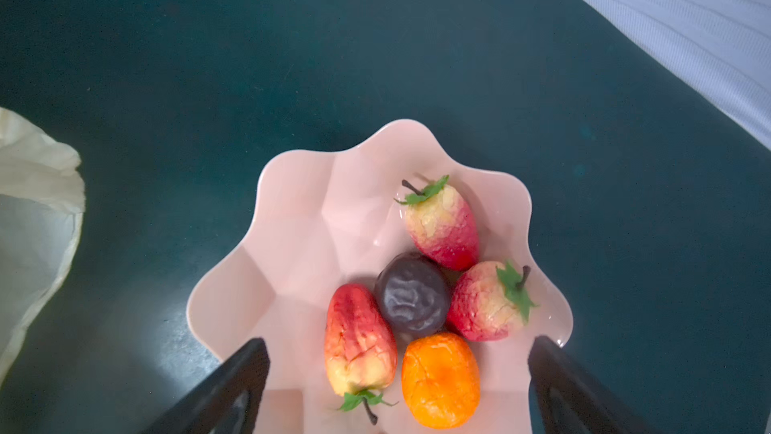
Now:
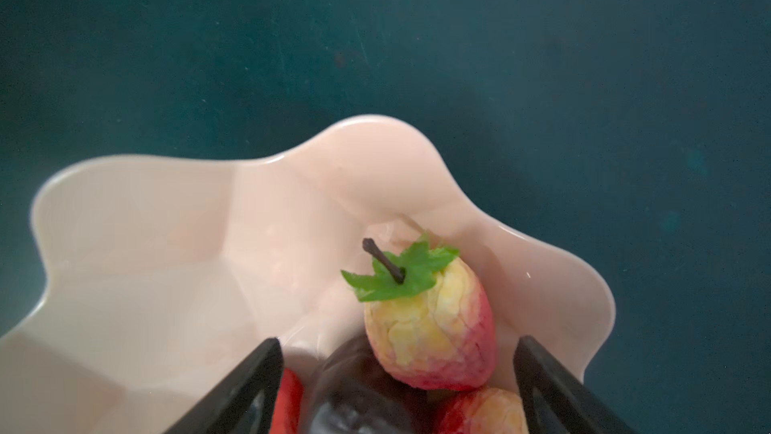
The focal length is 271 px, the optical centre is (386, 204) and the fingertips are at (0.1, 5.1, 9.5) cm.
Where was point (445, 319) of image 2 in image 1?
[447, 206]
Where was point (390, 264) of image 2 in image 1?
[416, 190]
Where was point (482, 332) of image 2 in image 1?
[466, 212]
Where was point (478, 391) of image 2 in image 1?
[472, 261]
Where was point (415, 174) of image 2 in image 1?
[421, 148]
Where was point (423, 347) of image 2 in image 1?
[439, 222]
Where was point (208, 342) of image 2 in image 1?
[313, 268]
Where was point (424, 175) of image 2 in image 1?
[426, 147]
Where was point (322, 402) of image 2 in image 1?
[387, 277]
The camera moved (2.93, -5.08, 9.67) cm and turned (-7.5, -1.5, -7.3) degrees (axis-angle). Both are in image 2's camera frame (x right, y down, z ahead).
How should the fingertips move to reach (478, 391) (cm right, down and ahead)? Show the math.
Same point in image 1: (472, 261)
Lens distortion: small
Corrected for the turn = (472, 261) rotated by (7.5, 1.5, 7.3) degrees = (472, 236)
Shift in y = 236 - 391 = -155 px
Pixels from centre = 236 - 204 = 32 px
Depth = (focal length * move down - pixels from centre * move ahead) / shift = (271 * (-5.08) - 32 * 9.67) / (-155) = (-1376.68 - 309.44) / (-155) = -1686.12 / (-155) = 10.9 cm
Right of the camera ~ 3.7 cm
Down from the camera ~ 7.0 cm
From the fingertips = (right, down, depth) - fingertips = (3.7, 7.0, 10.9) - (0.1, 5.1, 9.5) = (3.6, 1.9, 1.4) cm
Between the fingers? no
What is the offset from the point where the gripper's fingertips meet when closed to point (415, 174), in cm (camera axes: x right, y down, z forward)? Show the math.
Same point in image 1: (421, 148)
Lens distortion: small, but non-square pixels can throw off triangulation
Depth by eye ~ 11.0 cm
Right of the camera = (x - centre x) * depth / focal length = (415 - 386) * 11.0 / 271 = 1.2 cm
Down from the camera = (y - centre y) * depth / focal length = (174 - 204) * 11.0 / 271 = -1.2 cm
From the fingertips = (right, down, depth) - fingertips = (1.2, -1.2, 11.0) - (0.1, 5.1, 9.5) = (1.1, -6.3, 1.5) cm
Between the fingers? no
